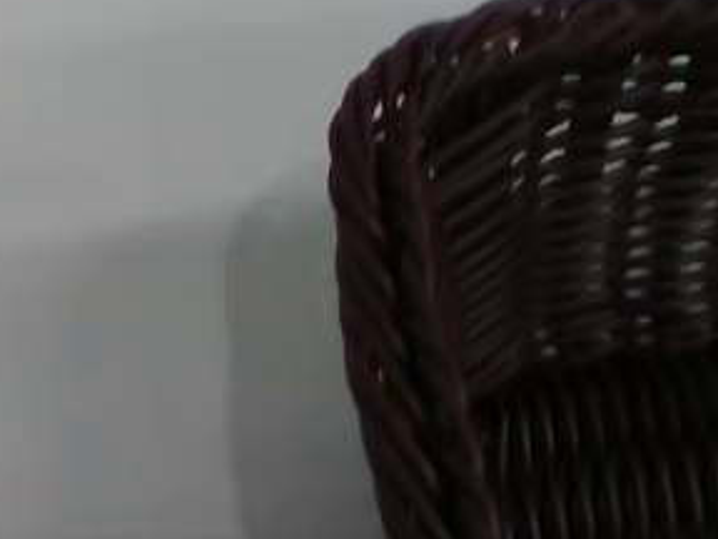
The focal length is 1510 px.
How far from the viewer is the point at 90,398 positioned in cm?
35.5

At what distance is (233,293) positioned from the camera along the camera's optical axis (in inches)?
14.79

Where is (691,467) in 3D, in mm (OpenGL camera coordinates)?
(77, -46, -365)

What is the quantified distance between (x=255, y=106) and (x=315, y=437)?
9.7cm

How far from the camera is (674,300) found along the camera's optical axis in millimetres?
373

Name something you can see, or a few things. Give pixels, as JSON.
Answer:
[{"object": "basket", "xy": [674, 435]}]

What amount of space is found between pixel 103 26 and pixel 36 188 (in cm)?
5.6

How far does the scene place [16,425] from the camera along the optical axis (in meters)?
0.35

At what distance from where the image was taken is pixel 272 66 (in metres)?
0.41

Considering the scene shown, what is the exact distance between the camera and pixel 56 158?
1.272 ft

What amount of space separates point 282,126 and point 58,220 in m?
0.07

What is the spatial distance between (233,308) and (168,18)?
9.2 cm

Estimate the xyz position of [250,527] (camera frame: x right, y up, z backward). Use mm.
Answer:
(-25, -59, -345)

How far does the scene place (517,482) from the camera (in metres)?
0.35

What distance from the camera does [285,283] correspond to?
1.245ft
